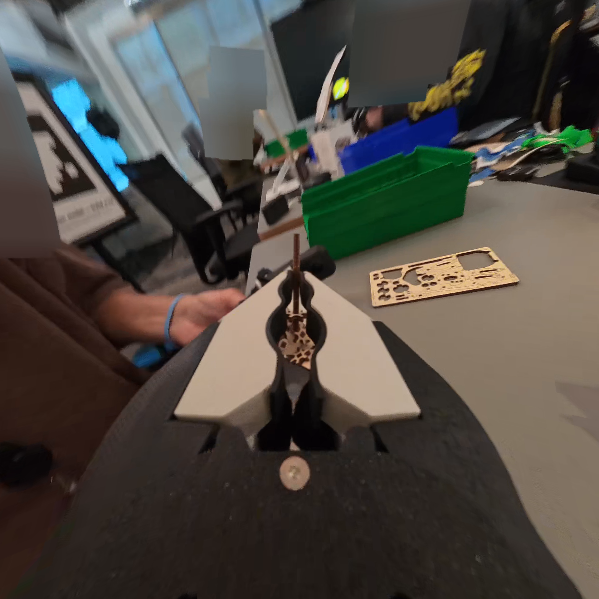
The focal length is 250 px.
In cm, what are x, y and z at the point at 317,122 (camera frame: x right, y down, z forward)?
(15.1, -151.4, 214.9)

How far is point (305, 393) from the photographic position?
0.266 metres

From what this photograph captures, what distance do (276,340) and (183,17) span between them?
18.907ft

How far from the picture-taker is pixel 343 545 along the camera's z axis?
41 millimetres

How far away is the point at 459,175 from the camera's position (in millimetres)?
408

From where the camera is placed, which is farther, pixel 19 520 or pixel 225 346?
pixel 19 520

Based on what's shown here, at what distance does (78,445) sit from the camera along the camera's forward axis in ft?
0.796

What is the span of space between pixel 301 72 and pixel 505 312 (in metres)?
3.907

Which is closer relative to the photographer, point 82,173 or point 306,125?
point 82,173

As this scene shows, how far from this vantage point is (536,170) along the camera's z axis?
18.73 inches

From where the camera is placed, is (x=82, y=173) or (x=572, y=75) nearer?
(x=82, y=173)

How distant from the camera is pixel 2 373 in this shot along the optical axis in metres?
0.214

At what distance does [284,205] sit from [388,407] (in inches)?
33.12

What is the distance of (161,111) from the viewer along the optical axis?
4254 millimetres

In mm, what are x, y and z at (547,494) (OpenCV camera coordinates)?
(153, 120, 155)

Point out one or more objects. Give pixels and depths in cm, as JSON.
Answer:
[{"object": "blue bin", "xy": [398, 139], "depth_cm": 70.1}, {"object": "blue wristband", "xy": [169, 319], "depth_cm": 31.2}, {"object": "grey table", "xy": [486, 340], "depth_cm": 25.1}, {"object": "green bin", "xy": [385, 201], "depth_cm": 42.6}, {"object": "cut-out wooden sheet", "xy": [444, 280], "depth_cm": 33.5}]

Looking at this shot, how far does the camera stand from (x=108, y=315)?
35.4 cm

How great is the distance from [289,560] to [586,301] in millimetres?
350
